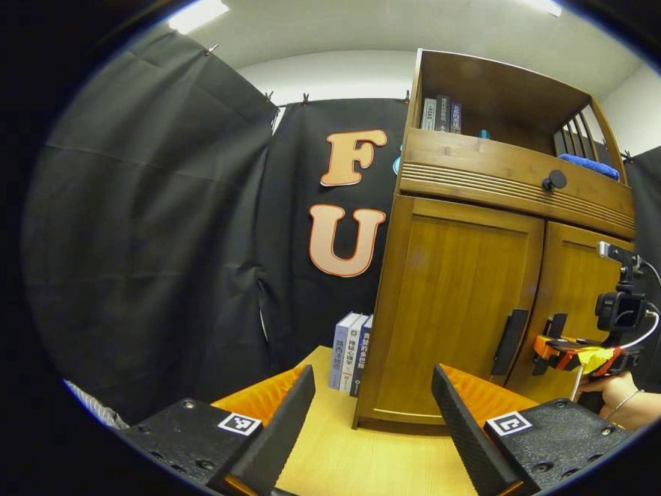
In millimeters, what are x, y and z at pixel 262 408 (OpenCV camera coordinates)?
(-37, 86, 87)

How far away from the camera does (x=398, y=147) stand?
3.022 ft

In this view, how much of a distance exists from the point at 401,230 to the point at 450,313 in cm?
18.3

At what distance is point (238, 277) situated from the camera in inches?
39.44

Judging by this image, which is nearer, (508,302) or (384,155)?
(508,302)

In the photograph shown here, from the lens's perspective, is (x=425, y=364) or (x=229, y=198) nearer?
(x=425, y=364)

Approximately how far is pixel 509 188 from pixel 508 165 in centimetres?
5.3

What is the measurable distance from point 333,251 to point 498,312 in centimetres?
76.0

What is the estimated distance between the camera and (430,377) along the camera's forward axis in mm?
359

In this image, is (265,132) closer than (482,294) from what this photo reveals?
No

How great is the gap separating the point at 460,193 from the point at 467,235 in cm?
8.3

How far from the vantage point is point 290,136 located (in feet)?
3.654

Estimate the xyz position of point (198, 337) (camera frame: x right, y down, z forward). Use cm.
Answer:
(-56.2, 40.3, 81.5)

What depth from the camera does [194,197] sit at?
766 mm

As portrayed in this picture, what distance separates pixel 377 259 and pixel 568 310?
0.742 metres

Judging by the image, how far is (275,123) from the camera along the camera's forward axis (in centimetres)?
115.4

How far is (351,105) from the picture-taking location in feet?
3.318

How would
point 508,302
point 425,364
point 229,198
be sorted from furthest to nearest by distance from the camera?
point 229,198
point 425,364
point 508,302

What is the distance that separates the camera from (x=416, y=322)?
37.1 centimetres

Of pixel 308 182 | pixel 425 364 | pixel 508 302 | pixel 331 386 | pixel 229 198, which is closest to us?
pixel 508 302

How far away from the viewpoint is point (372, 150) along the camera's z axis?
37.84 inches

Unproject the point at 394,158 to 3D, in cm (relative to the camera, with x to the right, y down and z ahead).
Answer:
(25.8, -43.3, 92.7)

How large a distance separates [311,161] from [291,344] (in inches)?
40.89
